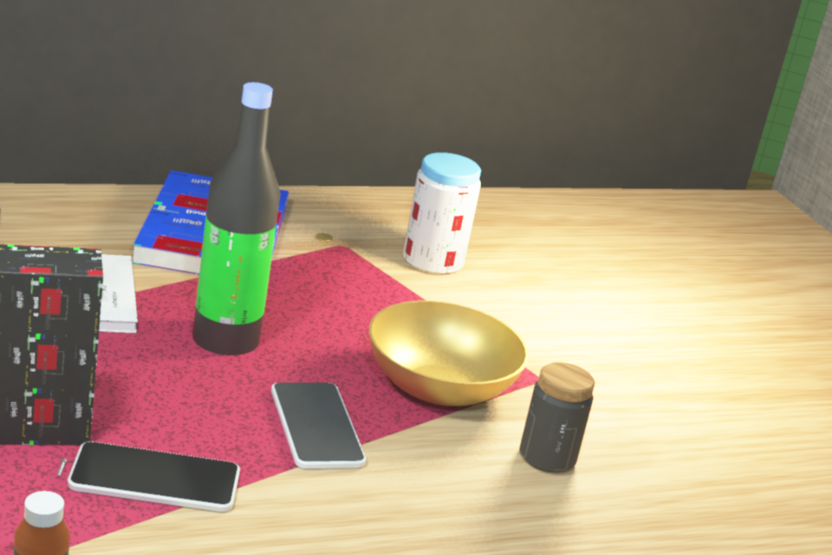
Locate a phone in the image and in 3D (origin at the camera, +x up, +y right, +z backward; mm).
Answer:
(317,426), at (-153, -101, -1491)

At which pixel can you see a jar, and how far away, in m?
(557, 417), 1.468 m

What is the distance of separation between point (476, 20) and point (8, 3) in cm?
66.7

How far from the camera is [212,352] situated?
1.601 m

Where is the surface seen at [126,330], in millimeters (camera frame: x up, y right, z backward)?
(-59, -321, -1609)

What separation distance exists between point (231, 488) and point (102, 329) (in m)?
0.321

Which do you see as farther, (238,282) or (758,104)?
(758,104)

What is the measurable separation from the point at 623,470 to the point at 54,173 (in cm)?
93.8

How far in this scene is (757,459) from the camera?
5.245 ft

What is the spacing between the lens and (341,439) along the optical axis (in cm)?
147.7

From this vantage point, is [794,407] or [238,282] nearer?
[238,282]

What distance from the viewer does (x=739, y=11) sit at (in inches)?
89.92

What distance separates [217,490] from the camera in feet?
4.479

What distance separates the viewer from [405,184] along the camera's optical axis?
87.53 inches

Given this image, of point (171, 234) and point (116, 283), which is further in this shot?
point (171, 234)

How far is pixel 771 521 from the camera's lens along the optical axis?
1.494m

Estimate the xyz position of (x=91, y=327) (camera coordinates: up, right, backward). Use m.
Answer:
(-0.046, -0.302, -1.345)

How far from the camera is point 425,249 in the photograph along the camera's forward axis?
1.849m

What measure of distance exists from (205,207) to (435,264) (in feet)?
1.002
